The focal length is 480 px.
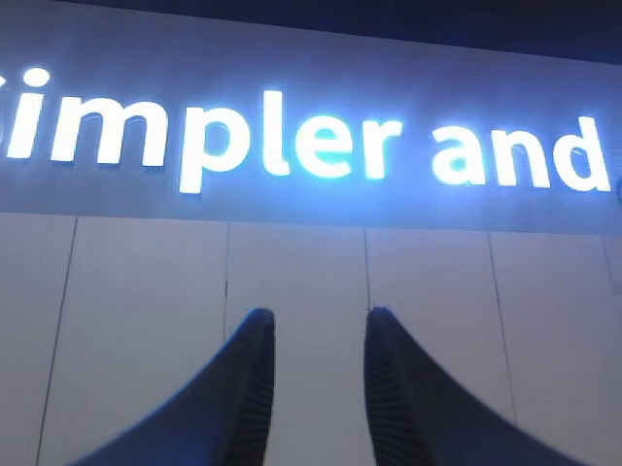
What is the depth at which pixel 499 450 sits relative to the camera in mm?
63

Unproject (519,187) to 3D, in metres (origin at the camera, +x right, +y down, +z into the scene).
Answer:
(1.097, -0.154, 2.537)

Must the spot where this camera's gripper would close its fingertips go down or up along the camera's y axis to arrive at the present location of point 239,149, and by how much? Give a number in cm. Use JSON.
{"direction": "up", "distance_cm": 35.7}

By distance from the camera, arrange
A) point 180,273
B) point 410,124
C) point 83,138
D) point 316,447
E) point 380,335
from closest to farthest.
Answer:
point 380,335
point 316,447
point 180,273
point 83,138
point 410,124

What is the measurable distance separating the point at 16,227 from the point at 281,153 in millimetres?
1263

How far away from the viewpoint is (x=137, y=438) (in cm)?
6.8

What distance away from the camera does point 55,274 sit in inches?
48.36

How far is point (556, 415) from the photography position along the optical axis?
4.108 ft

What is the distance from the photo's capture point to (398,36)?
9.040 feet

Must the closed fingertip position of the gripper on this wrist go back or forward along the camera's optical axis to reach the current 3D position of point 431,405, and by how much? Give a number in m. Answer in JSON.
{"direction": "back", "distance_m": 0.044}

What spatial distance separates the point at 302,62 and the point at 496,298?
1.673 m

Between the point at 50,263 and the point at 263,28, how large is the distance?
5.869 ft

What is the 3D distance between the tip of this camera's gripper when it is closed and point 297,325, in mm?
1180

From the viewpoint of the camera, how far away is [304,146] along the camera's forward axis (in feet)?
7.701

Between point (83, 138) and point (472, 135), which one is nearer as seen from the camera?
point (83, 138)

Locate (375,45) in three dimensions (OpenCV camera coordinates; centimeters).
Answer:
(36.0, -96.6, 269.6)

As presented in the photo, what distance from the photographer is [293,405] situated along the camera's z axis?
1.175 m

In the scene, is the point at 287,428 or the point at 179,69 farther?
the point at 179,69

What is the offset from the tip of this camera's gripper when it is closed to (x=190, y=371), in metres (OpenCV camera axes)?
(-0.305, 0.353, 1.088)

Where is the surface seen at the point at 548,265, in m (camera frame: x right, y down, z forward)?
(0.724, 0.148, 1.471)

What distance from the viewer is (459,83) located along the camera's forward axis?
8.930ft

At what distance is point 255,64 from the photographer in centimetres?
246.8

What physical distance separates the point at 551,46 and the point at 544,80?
0.753 feet

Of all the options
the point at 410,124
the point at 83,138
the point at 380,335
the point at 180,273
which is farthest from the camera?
the point at 410,124

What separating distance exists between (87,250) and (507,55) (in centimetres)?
262.8

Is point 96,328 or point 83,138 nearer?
point 96,328

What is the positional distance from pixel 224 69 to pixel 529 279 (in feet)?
5.677
